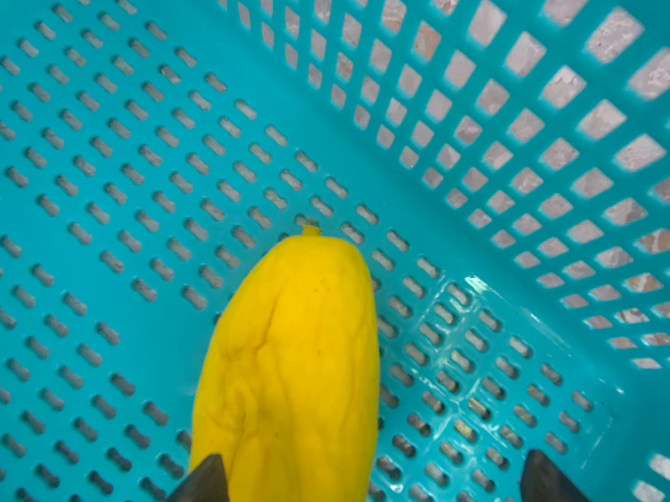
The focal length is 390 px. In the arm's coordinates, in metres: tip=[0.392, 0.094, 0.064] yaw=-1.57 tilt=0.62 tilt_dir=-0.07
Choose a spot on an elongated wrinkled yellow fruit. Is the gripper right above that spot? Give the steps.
Elongated wrinkled yellow fruit: at (289, 385)
Where the gripper would land: (364, 456)
Gap right in the picture ≈ -0.020 m
Gap up in the picture ≈ 0.018 m
Picture right, in the arm's axes = (cos(yaw), sin(yaw)) = (cos(-1.57), sin(-1.57)) = (0.001, -1.000)
Picture up, in the arm's axes = (-sin(yaw), cos(yaw)) = (1.000, 0.001)
Move = gap right × picture right + gap up × picture up = -0.020 × (0.001, -1.000) + 0.018 × (1.000, 0.001) = (0.018, 0.020) m
Goal = tip + move = (0.392, 0.094) + (0.018, 0.020) = (0.410, 0.114) m
Distance to move = √(0.018² + 0.020²) = 0.027 m
Lined up (within 0.02 m)? 0.027 ≥ 0.02, so no
